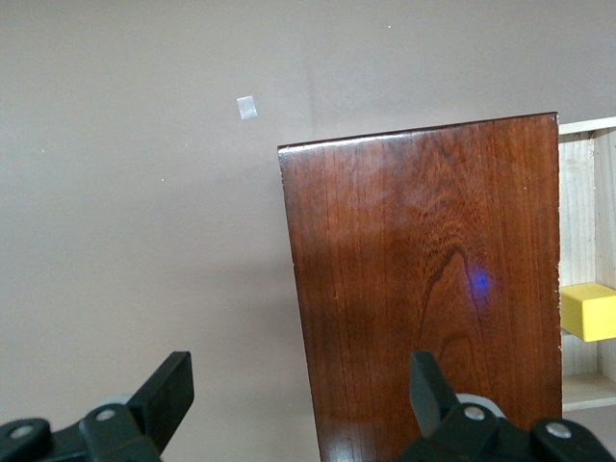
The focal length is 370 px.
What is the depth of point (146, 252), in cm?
58.0
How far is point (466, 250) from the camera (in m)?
0.356
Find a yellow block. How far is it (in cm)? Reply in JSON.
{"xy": [587, 303], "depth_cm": 41.2}
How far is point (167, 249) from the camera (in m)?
0.578
